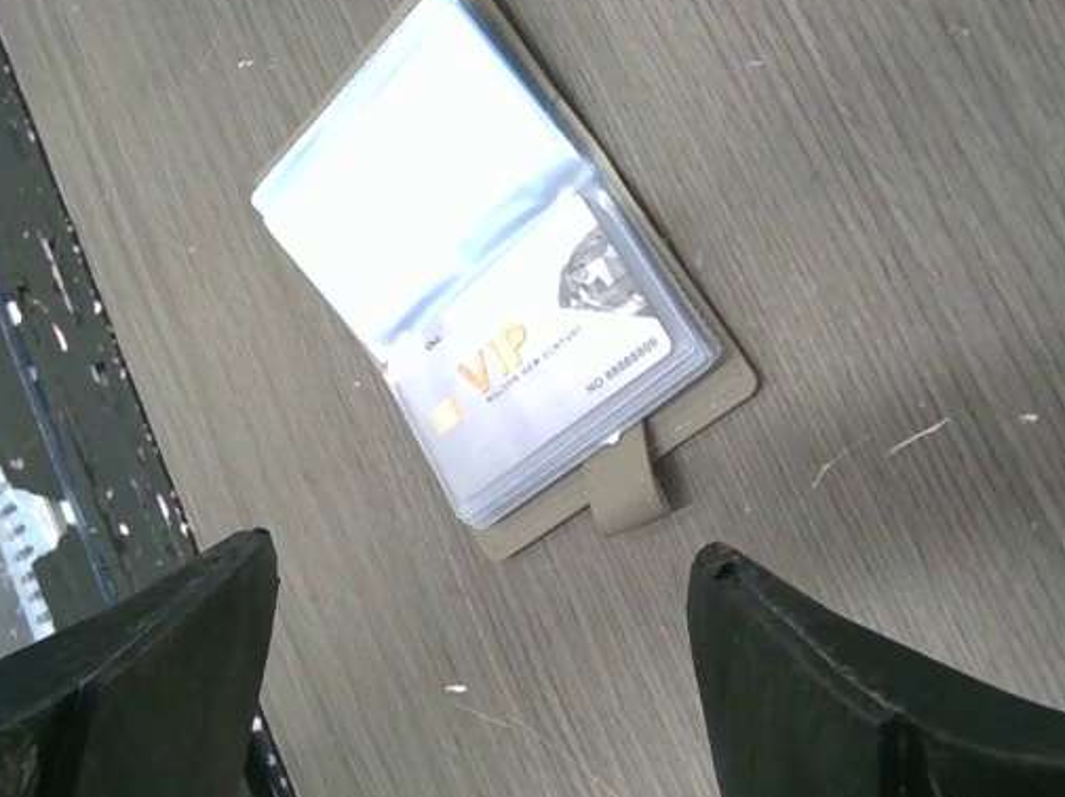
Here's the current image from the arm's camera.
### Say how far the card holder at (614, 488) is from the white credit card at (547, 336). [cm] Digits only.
4.8

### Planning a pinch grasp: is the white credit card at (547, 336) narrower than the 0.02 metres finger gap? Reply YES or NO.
NO

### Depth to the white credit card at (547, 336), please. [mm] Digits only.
266

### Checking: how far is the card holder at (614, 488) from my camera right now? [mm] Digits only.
263

